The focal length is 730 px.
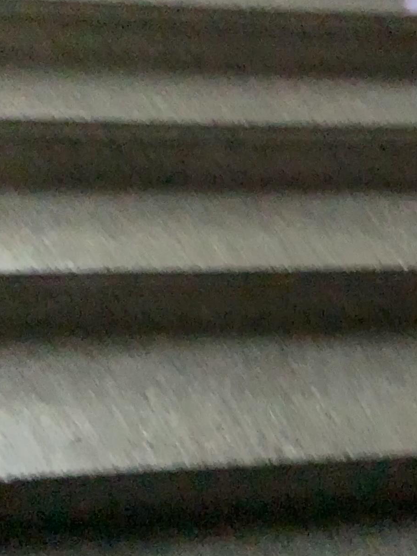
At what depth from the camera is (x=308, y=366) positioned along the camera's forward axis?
1305mm

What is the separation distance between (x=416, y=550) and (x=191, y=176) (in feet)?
2.69

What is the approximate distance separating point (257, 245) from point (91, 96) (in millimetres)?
476

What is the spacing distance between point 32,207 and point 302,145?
0.56 meters

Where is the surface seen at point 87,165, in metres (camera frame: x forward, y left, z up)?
(1.48, 0.24, 0.23)

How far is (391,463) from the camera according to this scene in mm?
1191

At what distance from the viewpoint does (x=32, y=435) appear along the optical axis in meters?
1.14

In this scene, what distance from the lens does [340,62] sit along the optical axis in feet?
5.42

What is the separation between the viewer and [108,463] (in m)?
1.15

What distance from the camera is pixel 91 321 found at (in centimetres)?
135

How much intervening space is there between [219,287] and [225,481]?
350mm

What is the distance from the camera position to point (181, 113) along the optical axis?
4.92ft

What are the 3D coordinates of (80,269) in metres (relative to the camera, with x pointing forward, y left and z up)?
(1.32, 0.23, 0.02)

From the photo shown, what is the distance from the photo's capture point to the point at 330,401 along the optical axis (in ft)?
4.02

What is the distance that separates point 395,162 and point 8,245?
2.68 ft

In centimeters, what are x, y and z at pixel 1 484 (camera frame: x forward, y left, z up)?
(115, 31, -31)

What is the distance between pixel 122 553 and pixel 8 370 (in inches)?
14.3

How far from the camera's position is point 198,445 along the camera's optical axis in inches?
45.5
